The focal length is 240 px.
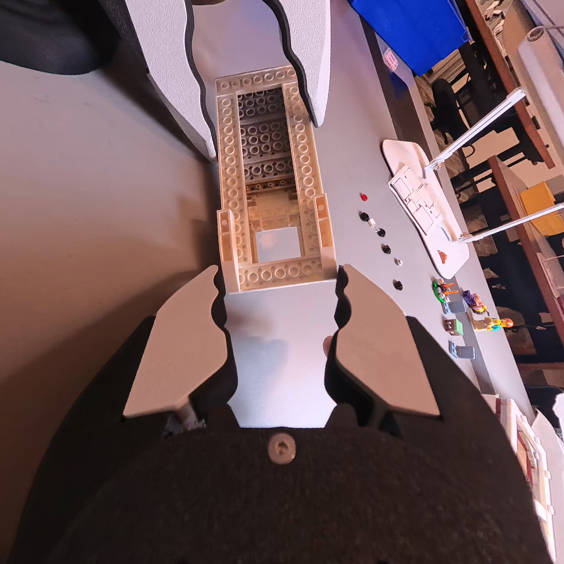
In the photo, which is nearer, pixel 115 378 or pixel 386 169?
pixel 115 378

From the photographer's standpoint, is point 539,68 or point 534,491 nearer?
point 534,491

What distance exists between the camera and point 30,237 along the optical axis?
0.10m

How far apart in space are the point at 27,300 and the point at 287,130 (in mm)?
167

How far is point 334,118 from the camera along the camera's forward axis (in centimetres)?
28.6

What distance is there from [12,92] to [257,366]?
184 mm

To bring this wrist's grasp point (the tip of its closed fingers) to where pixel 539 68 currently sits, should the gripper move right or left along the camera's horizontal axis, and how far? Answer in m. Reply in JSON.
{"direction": "right", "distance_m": 0.262}

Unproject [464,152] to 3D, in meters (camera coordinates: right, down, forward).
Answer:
(2.682, -1.904, 3.481)

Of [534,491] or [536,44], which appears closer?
[534,491]

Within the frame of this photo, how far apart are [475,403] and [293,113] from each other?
0.590 feet

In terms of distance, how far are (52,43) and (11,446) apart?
0.592 ft

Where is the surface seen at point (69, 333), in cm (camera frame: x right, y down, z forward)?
(-9.1, 2.2, 10.1)

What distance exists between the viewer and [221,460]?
0.05 m

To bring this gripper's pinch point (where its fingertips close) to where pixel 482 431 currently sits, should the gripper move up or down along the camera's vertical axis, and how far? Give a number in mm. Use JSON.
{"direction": "down", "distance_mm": 44}

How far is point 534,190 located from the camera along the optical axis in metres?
1.29

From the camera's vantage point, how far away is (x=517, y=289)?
1268 millimetres

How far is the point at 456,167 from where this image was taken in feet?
11.57

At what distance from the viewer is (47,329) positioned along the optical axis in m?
0.10

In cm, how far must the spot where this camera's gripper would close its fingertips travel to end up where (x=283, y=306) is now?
3.6

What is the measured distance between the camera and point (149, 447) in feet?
0.17

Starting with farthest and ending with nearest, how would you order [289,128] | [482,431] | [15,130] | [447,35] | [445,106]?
[445,106], [447,35], [289,128], [15,130], [482,431]

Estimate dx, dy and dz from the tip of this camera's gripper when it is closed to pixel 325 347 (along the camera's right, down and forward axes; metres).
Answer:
(0.032, 0.057, 0.032)

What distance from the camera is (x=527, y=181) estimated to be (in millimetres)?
2796

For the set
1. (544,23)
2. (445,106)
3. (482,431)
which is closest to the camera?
(482,431)

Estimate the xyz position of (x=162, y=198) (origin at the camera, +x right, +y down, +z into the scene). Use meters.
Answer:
(-0.071, -0.049, 0.140)

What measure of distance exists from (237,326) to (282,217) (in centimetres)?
7.5

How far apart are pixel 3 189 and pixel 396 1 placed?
2.159 feet
